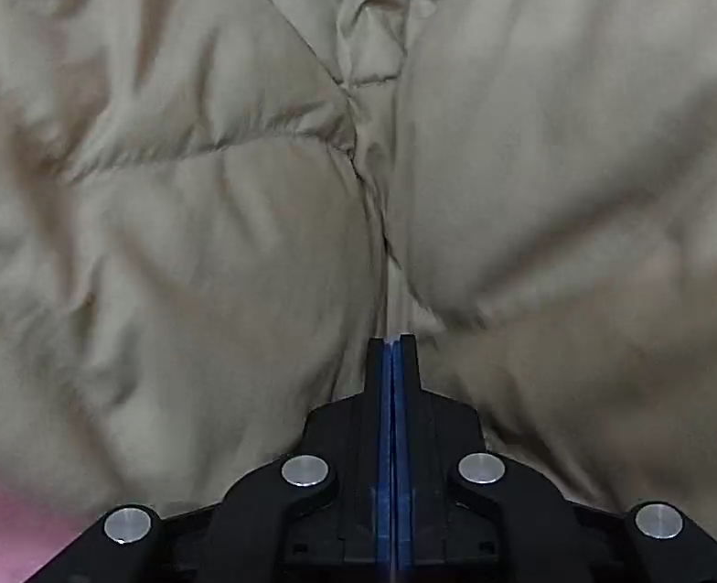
> Distance, point column 255, row 574 to point column 317, row 536 in inches? Return JSON.
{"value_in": 0.5}
> Along the viewing direction, how far away is point column 501, row 500 in inches? Return JSON.
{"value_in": 2.8}
> i need the depth for point column 350, row 490
(Unit: inches) Return JSON.
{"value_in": 3.2}
